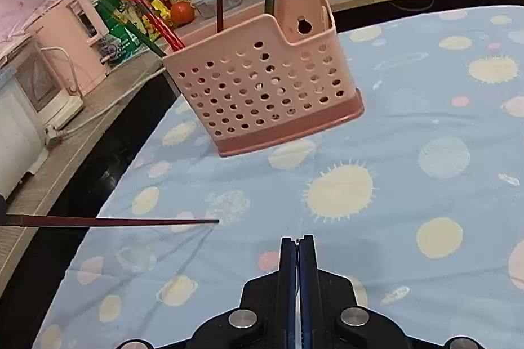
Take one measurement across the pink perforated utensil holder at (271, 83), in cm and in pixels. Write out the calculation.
Physical span ≈ 16.0 cm
Opposite edges: (238, 11), (284, 141)
Span in the image = sqrt((284 - 238)^2 + (141 - 11)^2) = 138 px
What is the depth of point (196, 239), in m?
0.337
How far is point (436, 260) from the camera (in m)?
0.228
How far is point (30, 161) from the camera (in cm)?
48.8
